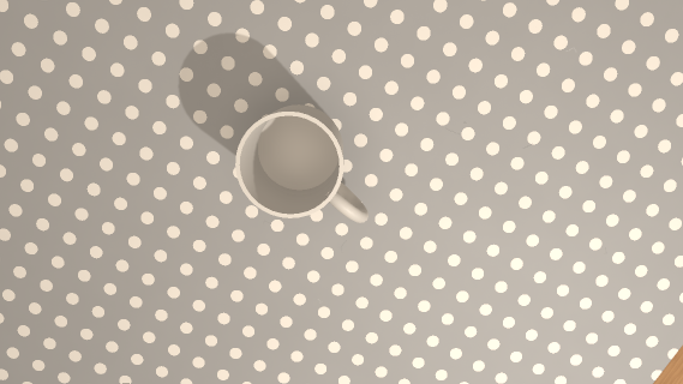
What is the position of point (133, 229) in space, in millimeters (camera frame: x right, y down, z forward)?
(-183, 33, 490)

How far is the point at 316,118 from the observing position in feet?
1.267

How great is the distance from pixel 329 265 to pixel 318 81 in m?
0.163

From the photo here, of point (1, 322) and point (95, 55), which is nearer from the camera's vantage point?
point (95, 55)

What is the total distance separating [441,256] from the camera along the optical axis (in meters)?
0.495

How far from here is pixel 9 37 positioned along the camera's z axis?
1.498 feet

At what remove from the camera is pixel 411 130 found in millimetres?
472

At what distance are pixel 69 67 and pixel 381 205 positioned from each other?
286 millimetres

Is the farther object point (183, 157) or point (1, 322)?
point (1, 322)

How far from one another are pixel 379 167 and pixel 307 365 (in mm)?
199

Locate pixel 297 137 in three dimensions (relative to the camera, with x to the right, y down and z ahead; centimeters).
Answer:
(-3.7, -4.6, 46.9)

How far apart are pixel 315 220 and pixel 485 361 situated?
0.210 meters

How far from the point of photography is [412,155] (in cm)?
47.6

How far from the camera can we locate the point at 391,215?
1.598 ft

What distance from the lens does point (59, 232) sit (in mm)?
491

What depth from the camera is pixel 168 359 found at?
516 millimetres
